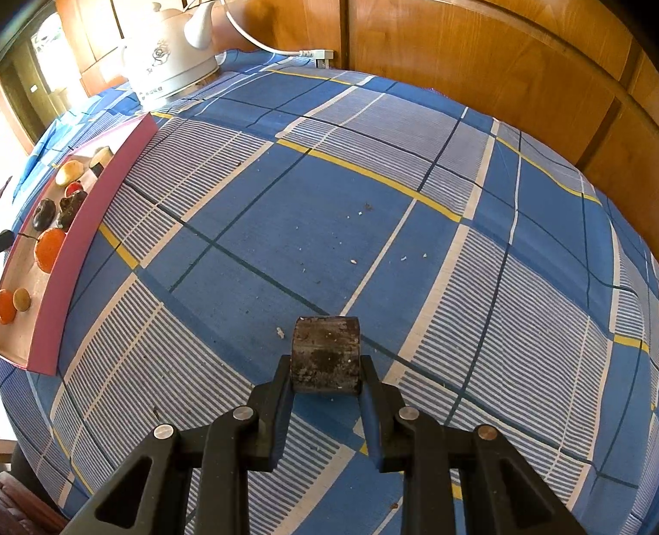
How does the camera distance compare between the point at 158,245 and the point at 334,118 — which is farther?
the point at 334,118

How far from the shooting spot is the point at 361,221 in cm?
17.0

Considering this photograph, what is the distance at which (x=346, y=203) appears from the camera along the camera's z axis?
0.178 metres

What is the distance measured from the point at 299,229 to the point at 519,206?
0.603ft

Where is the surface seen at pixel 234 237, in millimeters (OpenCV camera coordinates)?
(-61, -20, 164)

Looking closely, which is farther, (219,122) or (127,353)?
(219,122)

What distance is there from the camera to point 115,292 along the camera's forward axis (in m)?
0.142

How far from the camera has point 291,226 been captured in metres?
0.168

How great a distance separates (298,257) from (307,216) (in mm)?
32

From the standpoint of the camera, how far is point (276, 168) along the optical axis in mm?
197

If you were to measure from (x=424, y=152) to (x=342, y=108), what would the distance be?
10.3cm

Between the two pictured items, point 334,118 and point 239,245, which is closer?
point 239,245

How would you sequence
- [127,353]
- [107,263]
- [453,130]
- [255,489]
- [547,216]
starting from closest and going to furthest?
1. [255,489]
2. [127,353]
3. [107,263]
4. [547,216]
5. [453,130]

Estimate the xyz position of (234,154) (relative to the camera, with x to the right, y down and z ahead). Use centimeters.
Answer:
(-8.3, -10.1, 20.8)

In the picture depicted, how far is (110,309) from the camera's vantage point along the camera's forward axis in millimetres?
135

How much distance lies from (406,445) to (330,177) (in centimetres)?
17.6

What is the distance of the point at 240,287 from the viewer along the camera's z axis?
5.76 inches

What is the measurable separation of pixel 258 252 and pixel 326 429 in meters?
0.107

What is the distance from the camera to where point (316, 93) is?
26.6cm

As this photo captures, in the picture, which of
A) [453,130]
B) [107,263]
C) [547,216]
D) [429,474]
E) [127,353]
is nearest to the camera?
[429,474]

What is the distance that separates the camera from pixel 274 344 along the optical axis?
0.130 meters

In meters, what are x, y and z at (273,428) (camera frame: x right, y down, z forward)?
(-0.017, 0.048, 0.068)
